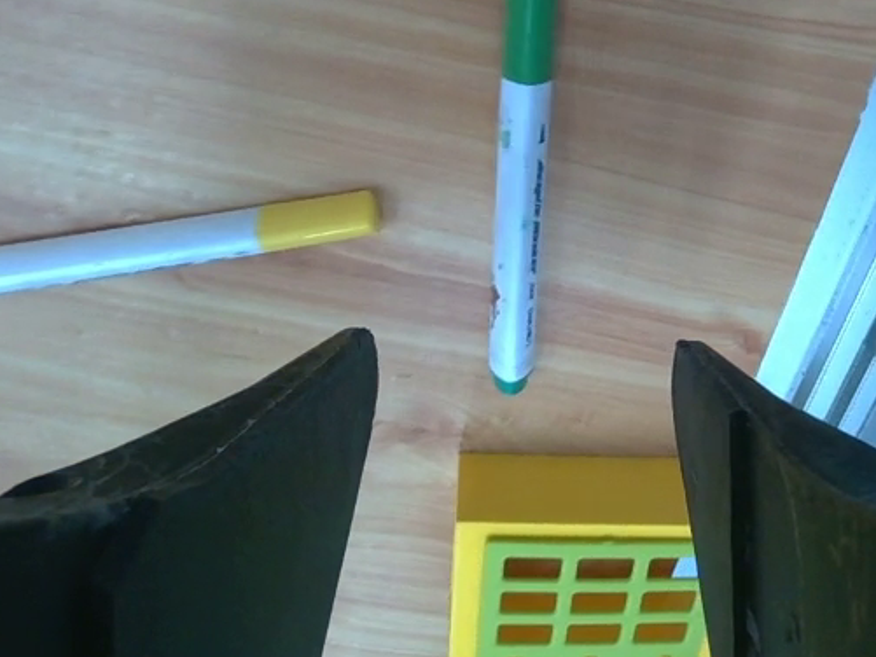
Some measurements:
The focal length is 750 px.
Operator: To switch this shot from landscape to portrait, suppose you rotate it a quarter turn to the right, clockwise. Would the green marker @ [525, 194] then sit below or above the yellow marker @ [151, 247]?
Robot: below
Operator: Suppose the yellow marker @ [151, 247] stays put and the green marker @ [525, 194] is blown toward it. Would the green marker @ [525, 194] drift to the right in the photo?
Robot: no
